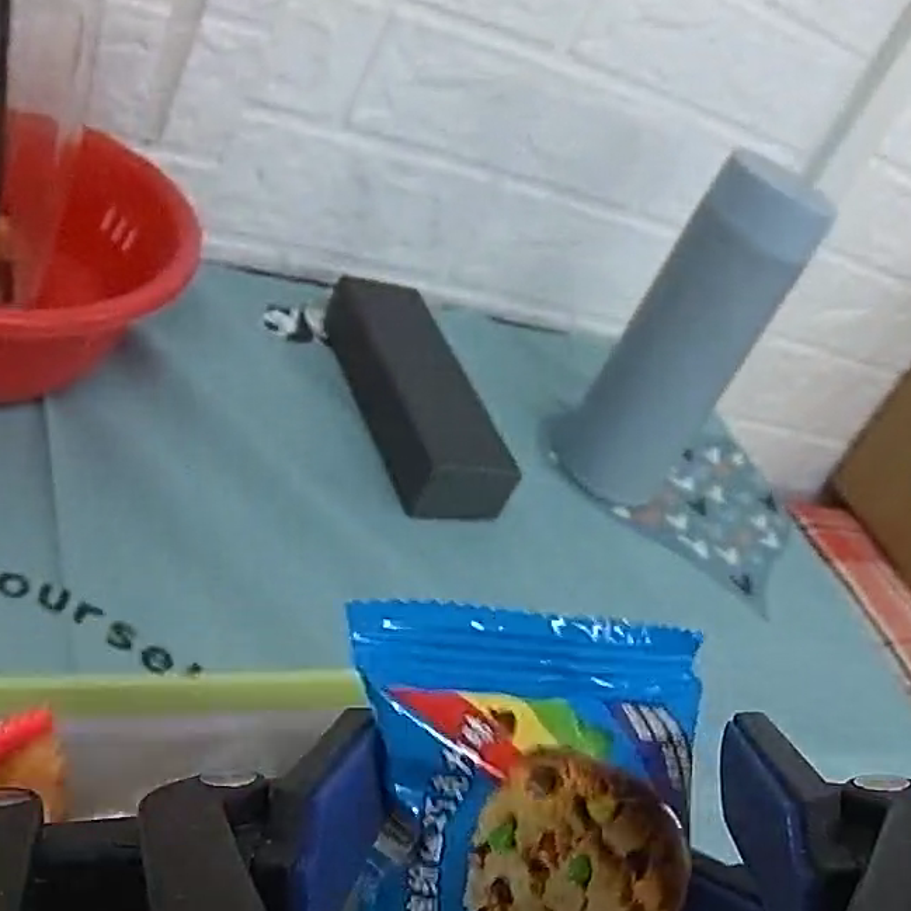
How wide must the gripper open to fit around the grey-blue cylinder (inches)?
around 2.3 inches
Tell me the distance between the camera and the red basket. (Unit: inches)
around 17.4 inches
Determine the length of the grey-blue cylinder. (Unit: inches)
around 7.4 inches
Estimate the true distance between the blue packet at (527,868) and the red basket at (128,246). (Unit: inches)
around 15.7 inches
